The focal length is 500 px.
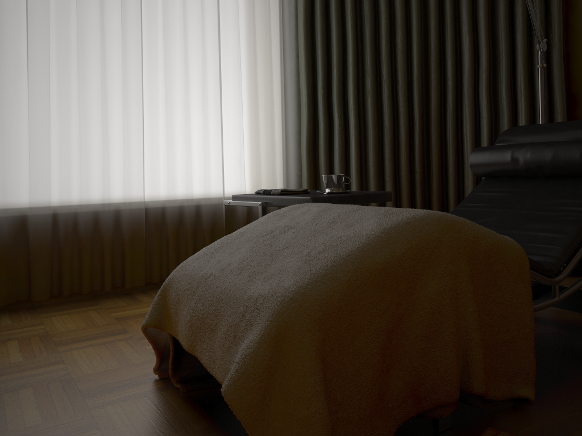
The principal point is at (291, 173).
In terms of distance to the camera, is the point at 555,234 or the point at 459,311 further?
the point at 555,234

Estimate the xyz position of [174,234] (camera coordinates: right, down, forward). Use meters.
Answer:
(-0.63, 0.33, 2.73)

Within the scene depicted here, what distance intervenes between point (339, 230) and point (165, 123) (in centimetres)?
175

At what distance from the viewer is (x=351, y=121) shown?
3.02 metres

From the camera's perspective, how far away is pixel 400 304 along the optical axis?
1103 millimetres

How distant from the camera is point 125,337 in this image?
191 cm

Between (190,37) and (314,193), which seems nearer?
(314,193)

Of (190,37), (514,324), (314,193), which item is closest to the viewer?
(514,324)

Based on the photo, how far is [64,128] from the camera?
2442mm

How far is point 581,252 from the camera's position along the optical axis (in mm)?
1558

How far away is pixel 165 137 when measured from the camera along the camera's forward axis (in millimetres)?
2733

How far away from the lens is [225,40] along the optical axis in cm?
294

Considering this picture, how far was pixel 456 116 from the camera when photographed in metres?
2.99

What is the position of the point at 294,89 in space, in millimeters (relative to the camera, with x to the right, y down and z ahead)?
(20, -526, 3184)

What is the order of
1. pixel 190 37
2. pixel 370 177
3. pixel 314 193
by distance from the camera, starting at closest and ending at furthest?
pixel 314 193 → pixel 190 37 → pixel 370 177

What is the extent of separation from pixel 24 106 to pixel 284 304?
1.96 metres

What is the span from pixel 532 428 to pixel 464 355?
236 millimetres

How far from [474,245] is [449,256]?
10 cm

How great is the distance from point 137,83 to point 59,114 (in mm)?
417

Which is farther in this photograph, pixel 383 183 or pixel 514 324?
pixel 383 183

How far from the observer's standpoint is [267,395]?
94 centimetres

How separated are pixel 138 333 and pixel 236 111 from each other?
4.70ft

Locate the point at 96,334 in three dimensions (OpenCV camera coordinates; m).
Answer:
(-0.76, 0.63, 1.96)
